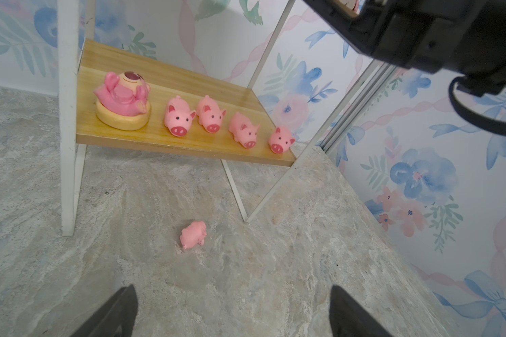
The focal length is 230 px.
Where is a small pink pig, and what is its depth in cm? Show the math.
Pixel: (178, 117)
Opposite edges: (167, 105), (189, 128)
Apparent size = √((189 − 167)² + (128 − 105)²) = 32 px
Physical size ≈ 3.3 cm
Depth = focal length × physical size ÷ apparent size = 230 × 3.3 ÷ 32 = 23.7 cm
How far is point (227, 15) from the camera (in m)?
0.49
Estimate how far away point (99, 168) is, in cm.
38.3
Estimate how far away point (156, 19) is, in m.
0.45
